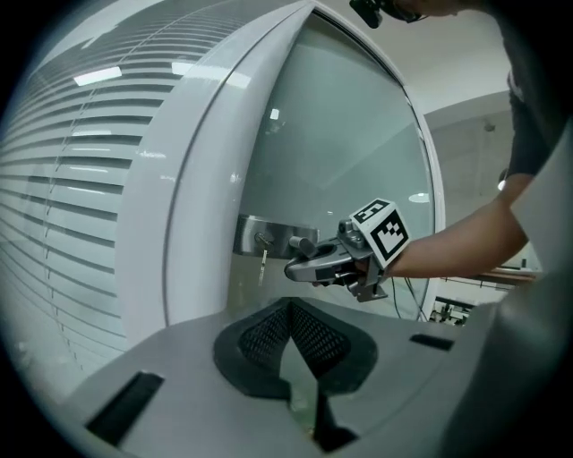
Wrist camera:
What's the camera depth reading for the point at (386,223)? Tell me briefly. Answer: 151 mm, roughly.
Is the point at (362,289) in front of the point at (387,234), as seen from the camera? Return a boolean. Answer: False
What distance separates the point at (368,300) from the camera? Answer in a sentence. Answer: I'd estimate 196 mm.
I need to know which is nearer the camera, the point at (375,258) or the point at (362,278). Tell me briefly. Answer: Closer: the point at (375,258)
